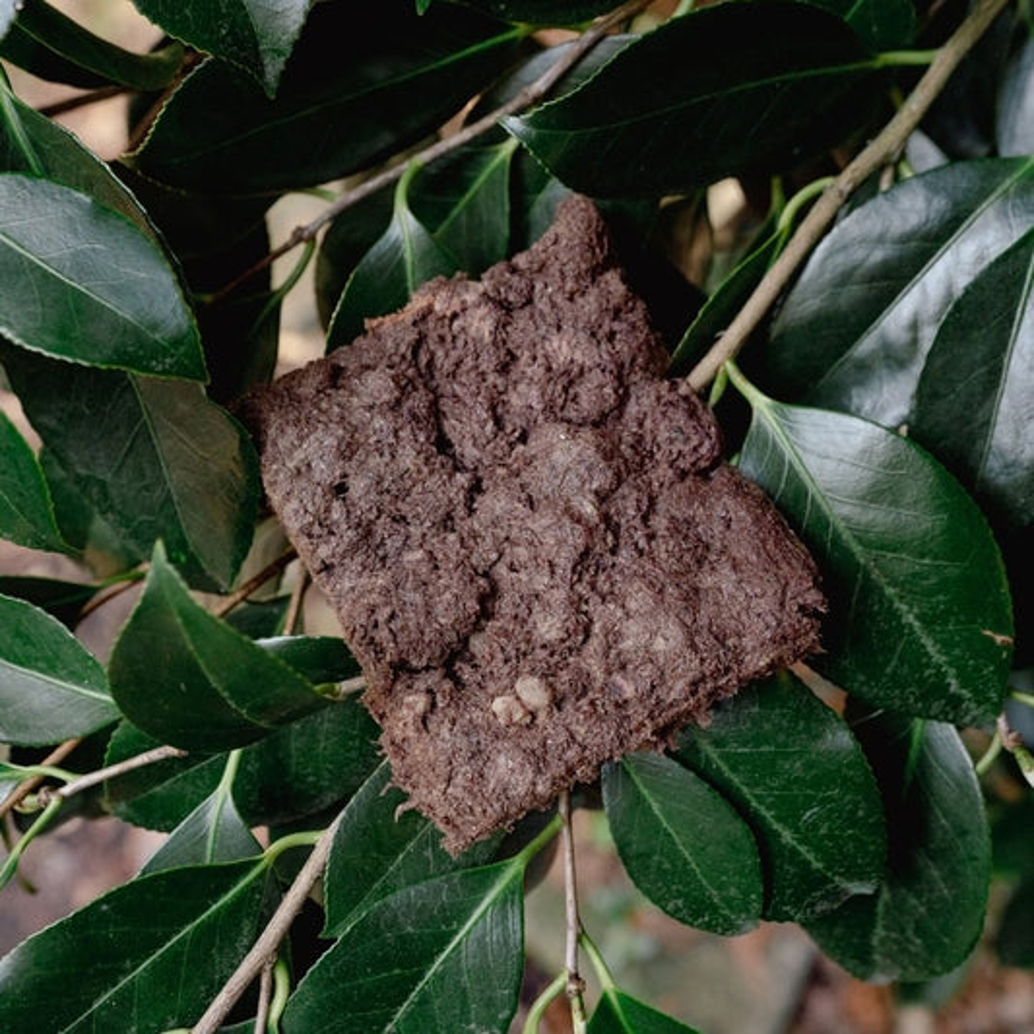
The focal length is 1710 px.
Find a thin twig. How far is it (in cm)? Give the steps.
Position in the image: (571, 920)
Edges: (565, 790), (579, 1033)
Apparent span = sqrt((579 - 565)^2 + (1033 - 790)^2) = 243 px
Actual span: about 5.3 cm
Depth = focal length * actual span / apparent span = 1710 * 5.3 / 243 = 37.3 cm
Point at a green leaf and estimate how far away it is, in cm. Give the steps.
Position in the image: (889, 561)
Edges: (753, 390), (990, 720)
Apparent span = sqrt((990 - 753)^2 + (720 - 390)^2) = 406 px
Actual span: about 8.6 cm
Depth = focal length * actual span / apparent span = 1710 * 8.6 / 406 = 36.2 cm
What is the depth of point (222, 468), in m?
0.364
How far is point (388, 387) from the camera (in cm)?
36.4
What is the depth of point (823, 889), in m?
0.383
